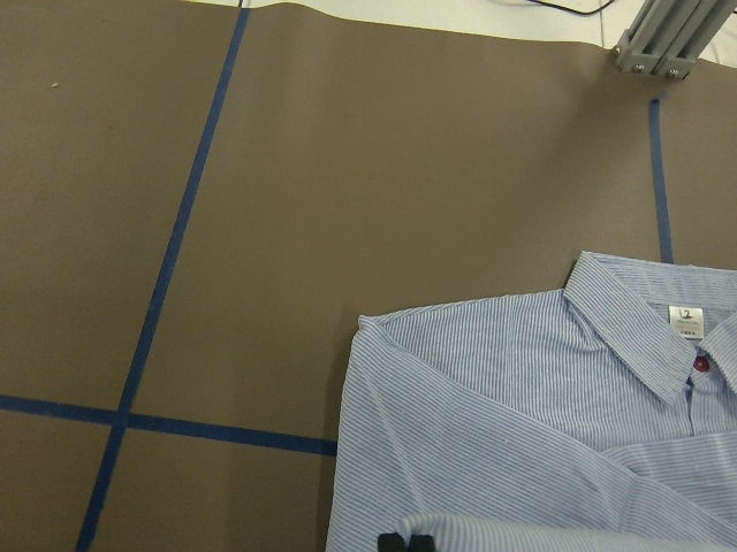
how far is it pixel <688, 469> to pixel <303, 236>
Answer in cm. 32.1 cm
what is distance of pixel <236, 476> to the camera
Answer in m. 0.359 m
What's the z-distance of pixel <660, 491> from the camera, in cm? 35.1 cm
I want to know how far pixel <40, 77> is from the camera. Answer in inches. 19.1 in
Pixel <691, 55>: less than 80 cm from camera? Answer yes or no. yes
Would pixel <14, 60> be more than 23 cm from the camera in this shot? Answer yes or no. yes
